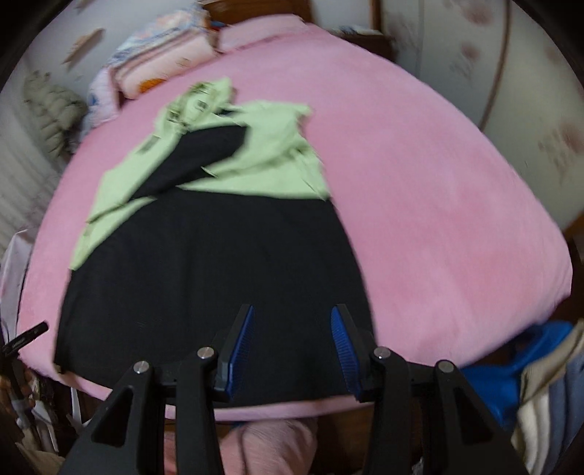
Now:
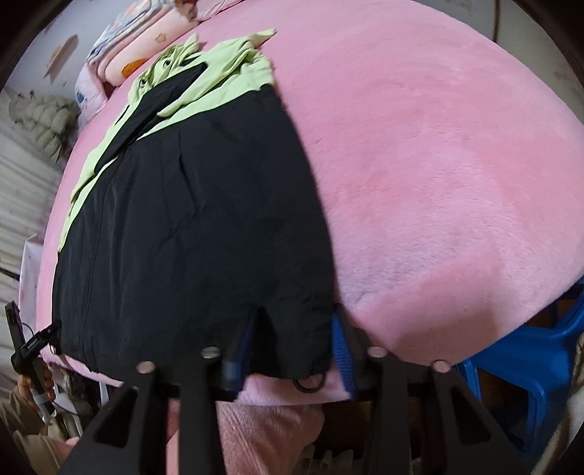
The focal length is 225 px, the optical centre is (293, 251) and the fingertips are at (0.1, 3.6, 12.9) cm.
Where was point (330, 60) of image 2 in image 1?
[371, 177]
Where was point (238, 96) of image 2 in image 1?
[302, 196]
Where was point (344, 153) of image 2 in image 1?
[381, 268]
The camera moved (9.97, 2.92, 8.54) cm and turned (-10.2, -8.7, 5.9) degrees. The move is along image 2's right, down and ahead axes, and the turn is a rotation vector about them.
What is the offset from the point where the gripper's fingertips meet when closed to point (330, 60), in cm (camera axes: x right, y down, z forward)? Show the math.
Match in image 1: (371, 177)
Lens distortion: large, but it mostly cancels out here
With the camera's turn undone = (371, 177) rotated by (10.2, 8.7, -5.9) degrees = (409, 111)
Parallax in x = 409 - 330 = 79 px
Pixels from centre = 409 - 293 = 116 px
Depth = (focal length · move right - pixels from centre · move ahead) / parallax = (225 · 9.97 - 116 · 8.54) / 79 = (2243.25 - 990.64) / 79 = 1252.61 / 79 = 15.9 cm
Right of the camera ≈ 3.6 cm
Down from the camera ≈ -18.7 cm
Offset = (right, down, depth) - fingertips = (3.6, -18.7, 15.9) - (0.1, 3.6, 12.9) = (3.5, -22.3, 3.0) cm
Between the fingers? no
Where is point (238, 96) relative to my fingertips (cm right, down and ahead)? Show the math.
Match in image 1: (302, 196)
Lens distortion: too large to triangulate
Depth ≈ 19.1 cm
Right of the camera ≈ -5.9 cm
Down from the camera ≈ -16.4 cm
Offset = (right, down, depth) - fingertips = (-5.9, -16.4, 19.1) - (0.1, 3.6, 12.9) = (-6.0, -20.0, 6.2) cm
Between the fingers? no
